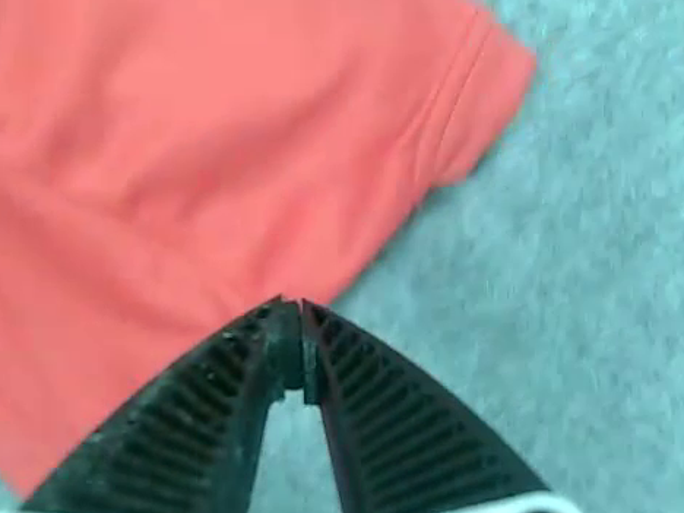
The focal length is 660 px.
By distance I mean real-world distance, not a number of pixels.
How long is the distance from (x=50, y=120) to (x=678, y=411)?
0.279m

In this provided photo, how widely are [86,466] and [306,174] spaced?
0.151 metres

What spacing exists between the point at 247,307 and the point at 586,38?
160 millimetres

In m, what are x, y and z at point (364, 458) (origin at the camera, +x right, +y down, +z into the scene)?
(0.003, 0.028, 0.093)

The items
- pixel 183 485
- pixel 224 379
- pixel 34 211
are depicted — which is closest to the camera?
pixel 183 485

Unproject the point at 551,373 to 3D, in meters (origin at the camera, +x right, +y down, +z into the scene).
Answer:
(0.086, 0.048, 0.273)

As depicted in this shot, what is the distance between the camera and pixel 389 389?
0.106 m

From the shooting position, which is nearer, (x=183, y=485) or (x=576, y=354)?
(x=183, y=485)

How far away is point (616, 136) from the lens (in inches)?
10.10

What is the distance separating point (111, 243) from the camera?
0.219m

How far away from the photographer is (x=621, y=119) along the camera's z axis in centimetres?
25.5

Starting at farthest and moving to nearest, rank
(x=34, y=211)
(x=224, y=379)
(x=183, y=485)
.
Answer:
(x=34, y=211) > (x=224, y=379) > (x=183, y=485)

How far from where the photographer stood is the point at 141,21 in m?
0.206

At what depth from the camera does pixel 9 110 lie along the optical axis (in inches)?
8.02

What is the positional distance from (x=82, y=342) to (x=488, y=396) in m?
0.153

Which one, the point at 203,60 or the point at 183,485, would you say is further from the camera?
the point at 203,60

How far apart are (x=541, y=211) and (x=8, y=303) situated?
0.190m

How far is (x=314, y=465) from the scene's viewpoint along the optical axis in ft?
0.829

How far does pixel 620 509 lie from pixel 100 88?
0.273 m

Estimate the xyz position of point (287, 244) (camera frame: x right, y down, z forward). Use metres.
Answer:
(-0.019, -0.004, 0.233)

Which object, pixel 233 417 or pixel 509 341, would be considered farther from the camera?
pixel 509 341

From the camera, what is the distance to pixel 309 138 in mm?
226

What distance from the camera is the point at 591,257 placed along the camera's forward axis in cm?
26.7
